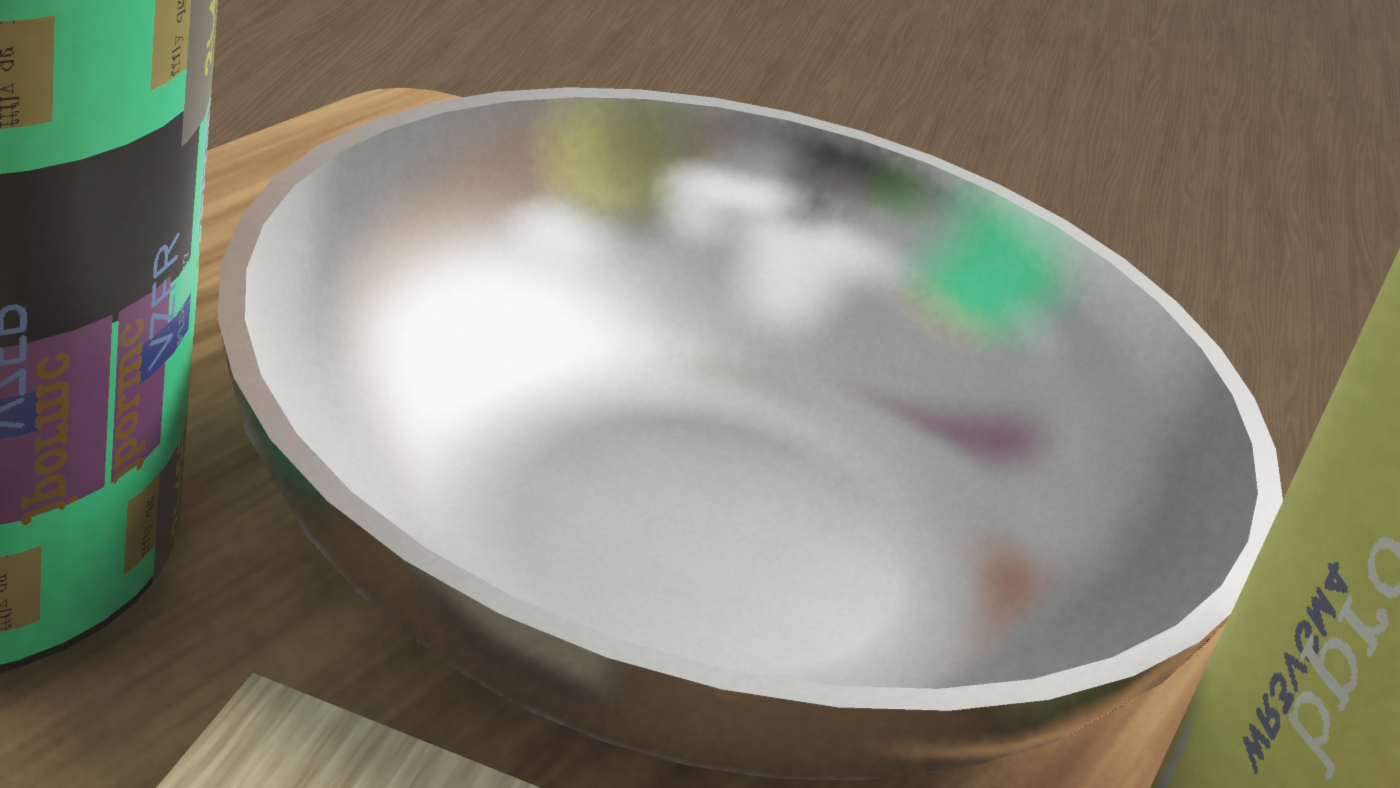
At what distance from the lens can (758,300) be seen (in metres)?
0.29

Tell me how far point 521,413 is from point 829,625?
0.179ft

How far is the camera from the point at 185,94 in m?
0.19

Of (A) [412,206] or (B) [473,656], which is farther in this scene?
(A) [412,206]

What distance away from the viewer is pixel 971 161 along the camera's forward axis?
6.968 ft

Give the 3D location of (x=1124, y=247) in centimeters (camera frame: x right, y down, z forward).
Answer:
(43.7, -15.1, 202.8)

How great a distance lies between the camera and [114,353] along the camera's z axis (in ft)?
0.65

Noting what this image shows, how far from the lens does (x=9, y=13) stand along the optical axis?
0.17m

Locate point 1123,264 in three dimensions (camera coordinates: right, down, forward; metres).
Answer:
(0.059, -0.018, 0.277)

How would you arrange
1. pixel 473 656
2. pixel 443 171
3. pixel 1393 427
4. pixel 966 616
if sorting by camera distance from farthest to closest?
pixel 443 171, pixel 966 616, pixel 473 656, pixel 1393 427

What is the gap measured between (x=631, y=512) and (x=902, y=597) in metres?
0.04

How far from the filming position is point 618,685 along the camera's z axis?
0.19 metres

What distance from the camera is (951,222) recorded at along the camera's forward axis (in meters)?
0.29

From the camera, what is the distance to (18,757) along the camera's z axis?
209 millimetres

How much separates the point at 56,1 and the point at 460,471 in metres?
0.10

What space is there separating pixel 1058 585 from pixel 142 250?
0.12m

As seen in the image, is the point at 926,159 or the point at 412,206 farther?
the point at 926,159

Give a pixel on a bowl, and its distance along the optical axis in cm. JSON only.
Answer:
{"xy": [740, 429], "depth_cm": 28.0}
